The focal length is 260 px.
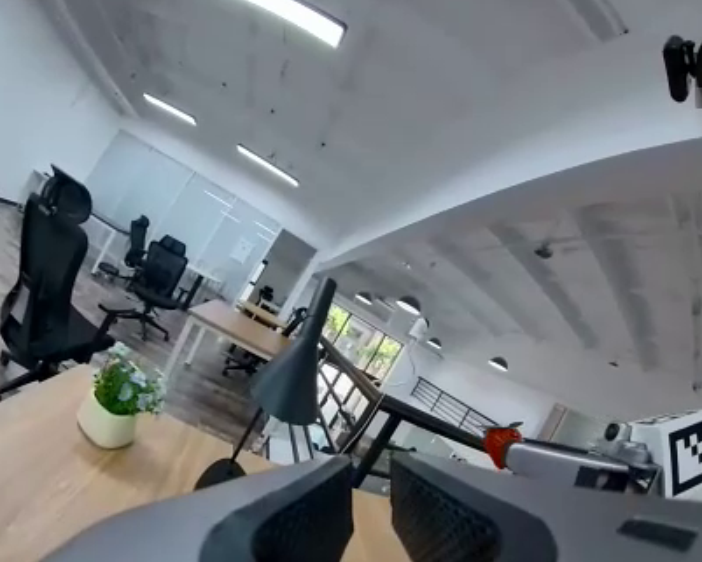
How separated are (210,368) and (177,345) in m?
1.226

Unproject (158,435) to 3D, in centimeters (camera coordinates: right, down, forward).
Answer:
(-46.4, 34.6, 48.1)

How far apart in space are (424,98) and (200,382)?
144.97 inches

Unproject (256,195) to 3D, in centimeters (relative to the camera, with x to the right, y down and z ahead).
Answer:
(-191.7, -177.6, 523.4)

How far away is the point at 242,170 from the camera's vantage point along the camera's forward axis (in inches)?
201.47

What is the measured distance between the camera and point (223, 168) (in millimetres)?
5003

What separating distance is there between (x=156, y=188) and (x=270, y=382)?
19.308ft

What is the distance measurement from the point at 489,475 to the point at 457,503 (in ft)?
0.079

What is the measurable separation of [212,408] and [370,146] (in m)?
3.865

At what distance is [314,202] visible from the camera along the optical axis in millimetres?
5544

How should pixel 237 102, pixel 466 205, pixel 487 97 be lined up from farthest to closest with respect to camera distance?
pixel 237 102, pixel 487 97, pixel 466 205

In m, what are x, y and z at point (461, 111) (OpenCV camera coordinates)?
(1.087, -1.767, 2.393)

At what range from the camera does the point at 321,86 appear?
3.198 metres

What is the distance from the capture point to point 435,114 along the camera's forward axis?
2.635 meters

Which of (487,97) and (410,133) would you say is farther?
(410,133)

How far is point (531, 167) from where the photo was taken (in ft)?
3.565

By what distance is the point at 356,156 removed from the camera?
4223mm

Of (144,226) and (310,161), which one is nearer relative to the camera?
(144,226)

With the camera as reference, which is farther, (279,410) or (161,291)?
(161,291)

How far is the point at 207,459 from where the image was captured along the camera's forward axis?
50.5cm

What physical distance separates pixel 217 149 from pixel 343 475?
6.179 metres

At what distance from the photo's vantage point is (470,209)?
4.794ft

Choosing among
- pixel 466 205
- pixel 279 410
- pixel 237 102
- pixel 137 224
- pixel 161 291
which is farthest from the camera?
pixel 237 102
